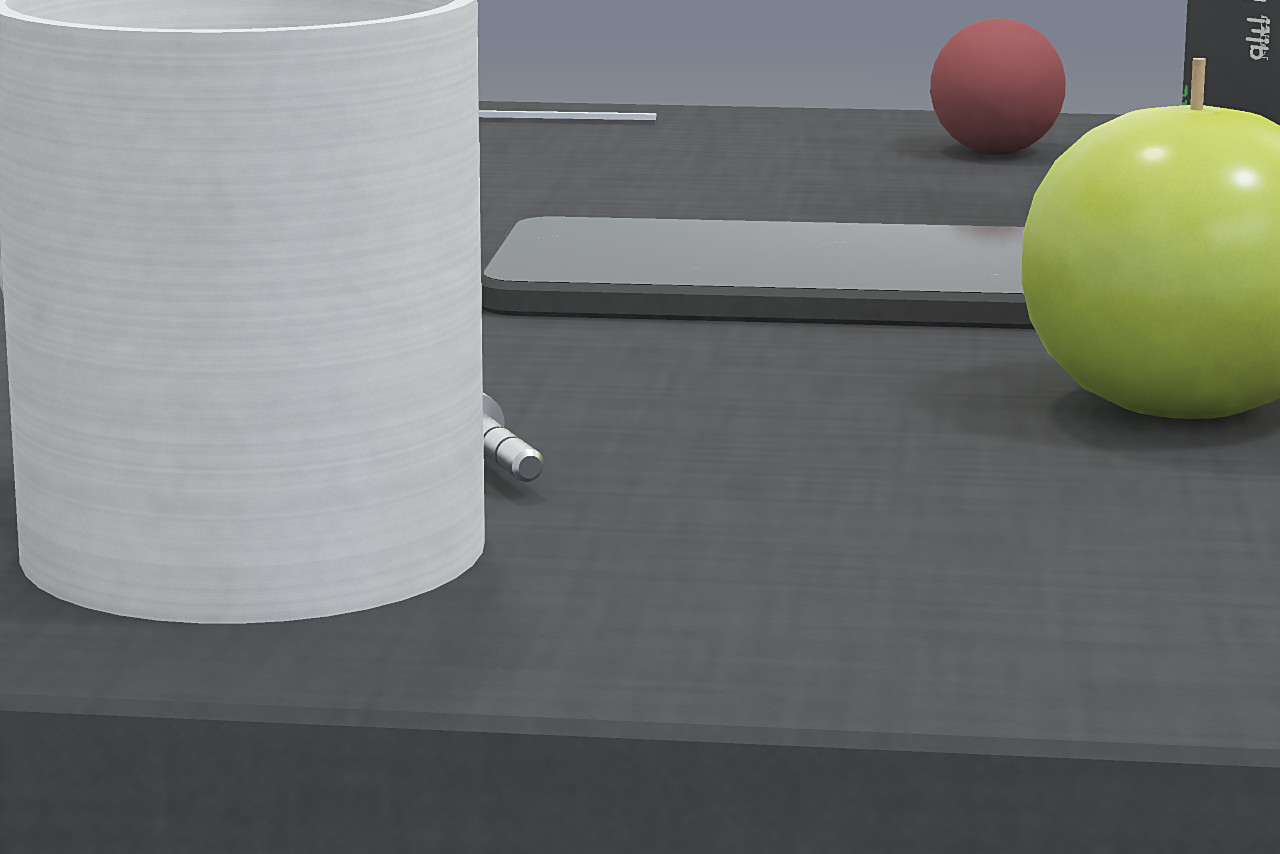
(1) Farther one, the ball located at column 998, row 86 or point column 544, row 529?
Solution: That's the ball located at column 998, row 86.
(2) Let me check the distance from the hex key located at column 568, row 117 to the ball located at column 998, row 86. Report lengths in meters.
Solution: I'd say 0.145 metres.
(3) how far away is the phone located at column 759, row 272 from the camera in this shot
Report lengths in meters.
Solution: 0.693 metres.
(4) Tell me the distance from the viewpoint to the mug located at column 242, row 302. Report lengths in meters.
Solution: The depth is 0.470 metres.
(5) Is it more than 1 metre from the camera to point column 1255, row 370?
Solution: No.
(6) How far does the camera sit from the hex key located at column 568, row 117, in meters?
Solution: Maybe 0.926 metres.
